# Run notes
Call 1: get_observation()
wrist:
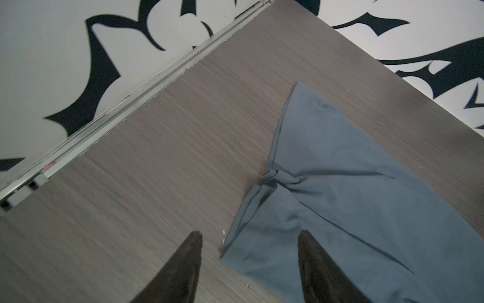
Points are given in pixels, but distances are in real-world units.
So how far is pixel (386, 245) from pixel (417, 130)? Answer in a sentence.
In the real scene, pixel (386, 245) and pixel (417, 130) are separated by 11 inches, point to point.
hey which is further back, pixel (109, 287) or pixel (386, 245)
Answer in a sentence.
For pixel (109, 287) versus pixel (386, 245), the deeper object is pixel (386, 245).
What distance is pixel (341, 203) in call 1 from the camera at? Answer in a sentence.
By my estimate, pixel (341, 203) in call 1 is 11 inches from the camera.
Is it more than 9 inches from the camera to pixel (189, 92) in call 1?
yes
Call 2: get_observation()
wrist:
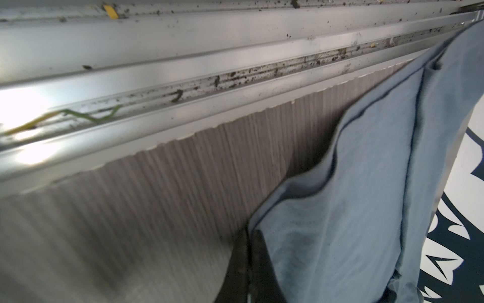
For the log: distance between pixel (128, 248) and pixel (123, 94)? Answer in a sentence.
The real-world distance between pixel (128, 248) and pixel (123, 94) is approximately 2 inches.
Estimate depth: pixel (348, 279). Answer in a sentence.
Relative to the camera, pixel (348, 279) sits at a depth of 7 inches.
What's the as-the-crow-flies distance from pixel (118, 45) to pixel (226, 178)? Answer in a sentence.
Pixel (118, 45) and pixel (226, 178) sit about 3 inches from each other.
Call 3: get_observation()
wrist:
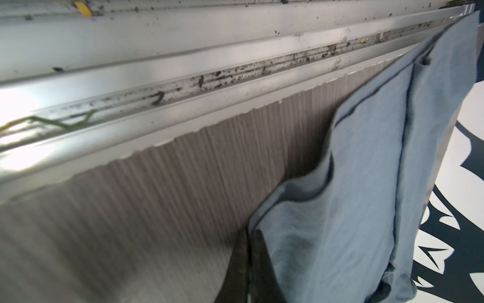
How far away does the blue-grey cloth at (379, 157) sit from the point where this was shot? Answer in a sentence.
The z-distance from the camera to the blue-grey cloth at (379, 157) is 6 inches.
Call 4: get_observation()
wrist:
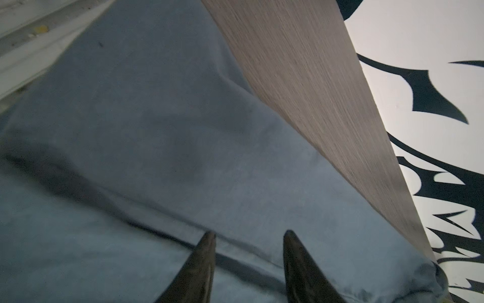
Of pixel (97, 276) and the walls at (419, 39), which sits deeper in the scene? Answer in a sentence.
When pixel (97, 276) and the walls at (419, 39) are compared by camera distance, the farther is the walls at (419, 39).
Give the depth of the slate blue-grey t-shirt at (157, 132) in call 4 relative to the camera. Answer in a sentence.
The slate blue-grey t-shirt at (157, 132) in call 4 sits 4 inches from the camera.
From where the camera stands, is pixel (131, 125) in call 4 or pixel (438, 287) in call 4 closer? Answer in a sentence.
Between pixel (131, 125) in call 4 and pixel (438, 287) in call 4, the one closer to the camera is pixel (131, 125) in call 4.
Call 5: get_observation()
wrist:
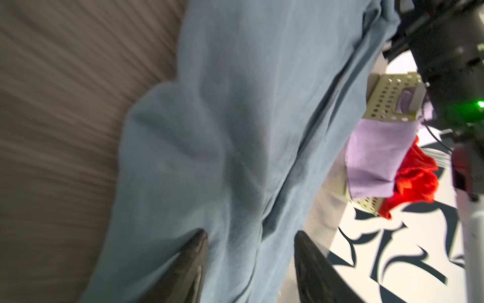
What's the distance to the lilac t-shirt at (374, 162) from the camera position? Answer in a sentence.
From the lens, the lilac t-shirt at (374, 162) is about 13 inches away.
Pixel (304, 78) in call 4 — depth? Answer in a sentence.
Measured from the camera, pixel (304, 78) in call 4 is 7 inches away.
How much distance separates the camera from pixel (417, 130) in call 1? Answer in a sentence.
The distance between the lens and pixel (417, 130) in call 1 is 15 inches.
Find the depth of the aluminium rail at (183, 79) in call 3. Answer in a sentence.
The aluminium rail at (183, 79) in call 3 is at a depth of 3 inches.
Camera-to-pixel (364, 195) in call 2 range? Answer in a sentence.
Pixel (364, 195) in call 2 sits 6 inches from the camera.
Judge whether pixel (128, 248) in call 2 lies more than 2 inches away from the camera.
yes
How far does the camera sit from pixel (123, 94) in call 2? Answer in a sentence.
Seen from the camera, pixel (123, 94) in call 2 lies at a depth of 3 inches.
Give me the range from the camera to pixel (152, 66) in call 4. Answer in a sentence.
Along the camera's viewing axis, pixel (152, 66) in call 4 is 4 inches out.
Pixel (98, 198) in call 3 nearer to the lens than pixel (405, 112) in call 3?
yes
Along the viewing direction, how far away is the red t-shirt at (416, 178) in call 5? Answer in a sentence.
The red t-shirt at (416, 178) in call 5 lies at roughly 13 inches from the camera.
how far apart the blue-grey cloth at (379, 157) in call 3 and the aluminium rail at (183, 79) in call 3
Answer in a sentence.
The segment joining the blue-grey cloth at (379, 157) in call 3 and the aluminium rail at (183, 79) in call 3 has a length of 7 inches.
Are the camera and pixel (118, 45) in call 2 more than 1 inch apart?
yes
